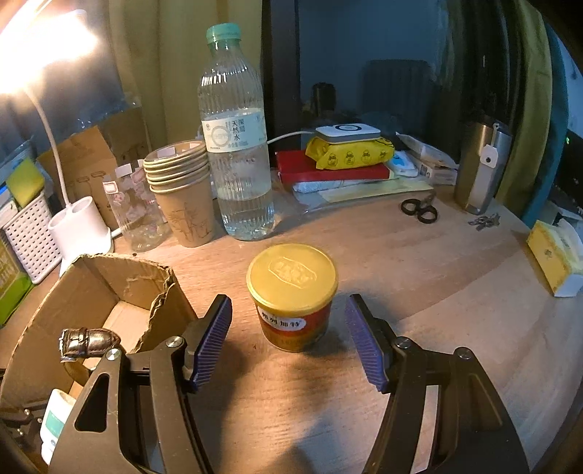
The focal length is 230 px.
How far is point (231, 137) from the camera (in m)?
0.18
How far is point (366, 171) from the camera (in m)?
0.33
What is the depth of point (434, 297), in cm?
17.8
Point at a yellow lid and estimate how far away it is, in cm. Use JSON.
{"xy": [293, 295], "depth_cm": 12.3}
